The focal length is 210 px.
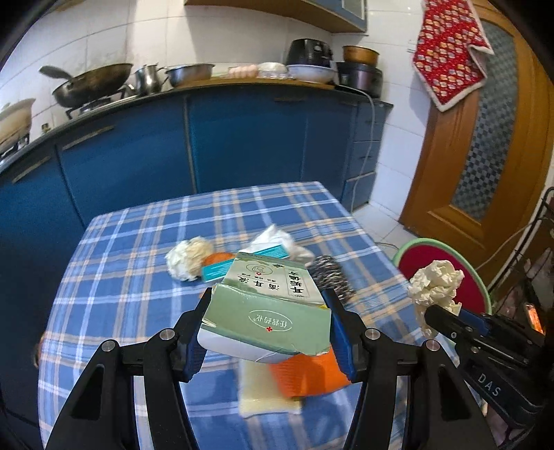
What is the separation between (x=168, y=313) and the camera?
0.225 metres

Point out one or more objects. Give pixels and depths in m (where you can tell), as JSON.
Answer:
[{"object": "plaid table", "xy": [138, 249], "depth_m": 0.307}, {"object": "orange mesh cloth", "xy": [307, 375]}, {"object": "teal box", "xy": [221, 270]}, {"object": "steel scourer", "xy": [330, 277], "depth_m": 0.231}, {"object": "green medicine box", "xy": [266, 305], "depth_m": 0.093}, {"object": "wooden door", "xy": [485, 138]}]

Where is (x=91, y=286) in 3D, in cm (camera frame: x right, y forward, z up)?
(-28.4, 23.9, -7.7)

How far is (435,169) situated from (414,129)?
0.924 ft

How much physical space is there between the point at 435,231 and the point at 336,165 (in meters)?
0.804

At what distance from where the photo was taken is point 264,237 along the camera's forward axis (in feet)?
0.958

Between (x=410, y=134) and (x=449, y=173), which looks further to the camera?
(x=410, y=134)

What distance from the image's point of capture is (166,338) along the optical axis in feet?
0.231

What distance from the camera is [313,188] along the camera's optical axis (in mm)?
470

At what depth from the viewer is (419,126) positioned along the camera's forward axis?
3.115 feet

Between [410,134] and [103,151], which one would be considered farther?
[410,134]

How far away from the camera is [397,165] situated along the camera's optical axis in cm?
119.9

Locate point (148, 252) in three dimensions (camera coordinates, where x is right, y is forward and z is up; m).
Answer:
(-0.200, 0.303, -0.025)

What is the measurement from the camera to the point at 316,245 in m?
0.323

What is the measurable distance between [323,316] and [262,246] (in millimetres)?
190

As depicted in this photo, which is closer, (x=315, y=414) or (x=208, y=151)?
(x=315, y=414)

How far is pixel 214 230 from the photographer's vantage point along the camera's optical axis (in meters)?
0.351

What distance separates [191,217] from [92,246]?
0.220m
